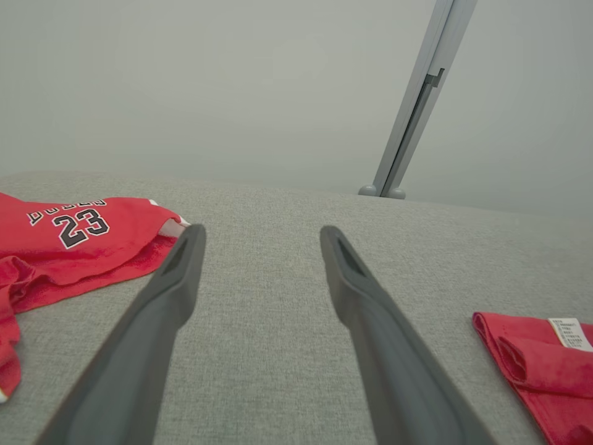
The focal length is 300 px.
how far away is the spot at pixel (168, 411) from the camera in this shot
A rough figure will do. approx. 16 centimeters
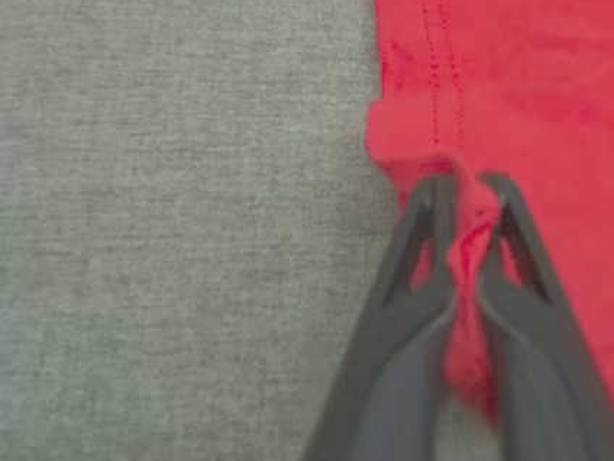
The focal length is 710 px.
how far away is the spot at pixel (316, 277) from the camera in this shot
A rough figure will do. approx. 15 centimeters
